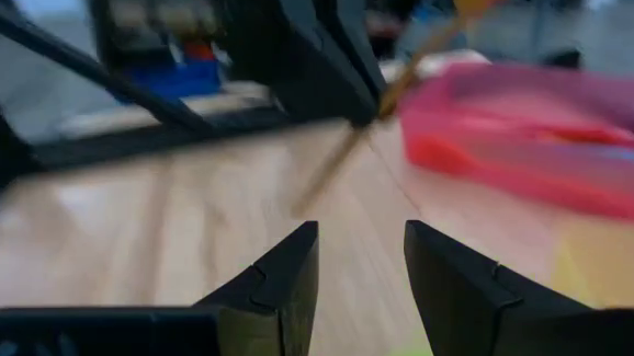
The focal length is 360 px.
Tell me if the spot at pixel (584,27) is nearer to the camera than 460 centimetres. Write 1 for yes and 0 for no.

1

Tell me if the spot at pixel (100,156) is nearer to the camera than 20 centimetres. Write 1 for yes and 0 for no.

0

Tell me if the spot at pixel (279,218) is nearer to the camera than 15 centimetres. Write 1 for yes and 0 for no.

0

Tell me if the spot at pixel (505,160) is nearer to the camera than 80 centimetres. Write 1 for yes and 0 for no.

1

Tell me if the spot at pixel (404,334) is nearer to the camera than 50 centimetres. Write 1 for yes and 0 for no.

1

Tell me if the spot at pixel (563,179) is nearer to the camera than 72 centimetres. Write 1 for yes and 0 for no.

1

